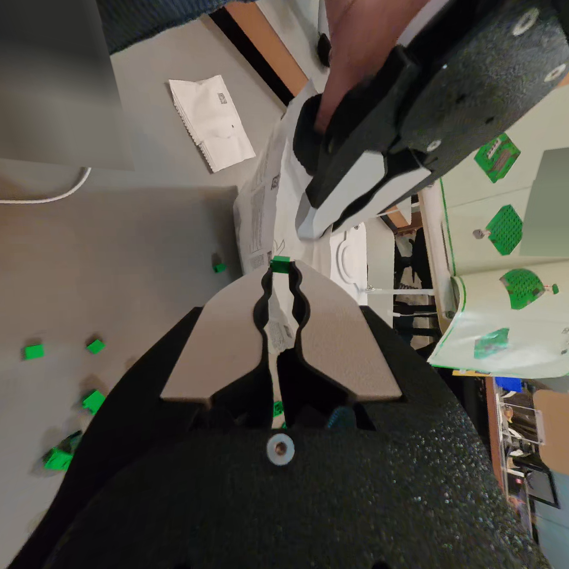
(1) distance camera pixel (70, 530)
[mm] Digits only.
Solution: 40
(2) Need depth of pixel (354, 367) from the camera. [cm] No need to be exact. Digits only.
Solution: 7
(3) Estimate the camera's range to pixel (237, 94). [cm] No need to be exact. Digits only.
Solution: 31
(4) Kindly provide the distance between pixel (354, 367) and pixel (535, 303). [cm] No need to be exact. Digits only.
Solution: 35
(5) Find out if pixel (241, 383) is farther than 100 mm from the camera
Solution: No.
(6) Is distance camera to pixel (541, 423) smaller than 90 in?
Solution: Yes.
